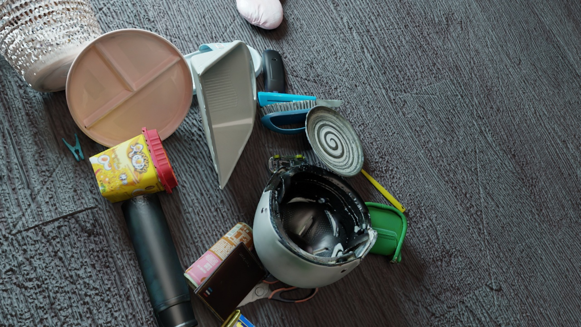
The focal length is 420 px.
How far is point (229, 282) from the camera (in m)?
0.743
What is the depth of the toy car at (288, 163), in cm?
90.1
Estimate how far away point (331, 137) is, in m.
0.910
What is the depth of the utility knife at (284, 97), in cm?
97.7
